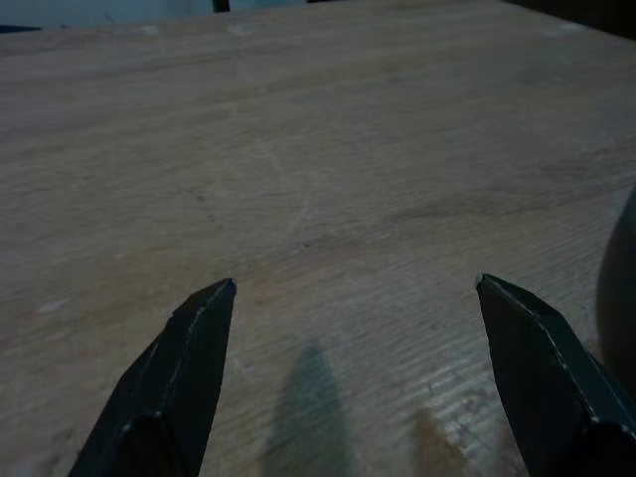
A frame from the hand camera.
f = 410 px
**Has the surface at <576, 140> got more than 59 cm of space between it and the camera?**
No

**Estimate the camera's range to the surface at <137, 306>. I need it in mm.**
159

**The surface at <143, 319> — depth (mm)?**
154

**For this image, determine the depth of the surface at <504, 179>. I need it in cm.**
23.1

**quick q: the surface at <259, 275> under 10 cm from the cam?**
No

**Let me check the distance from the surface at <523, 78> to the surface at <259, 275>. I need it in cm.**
30.8

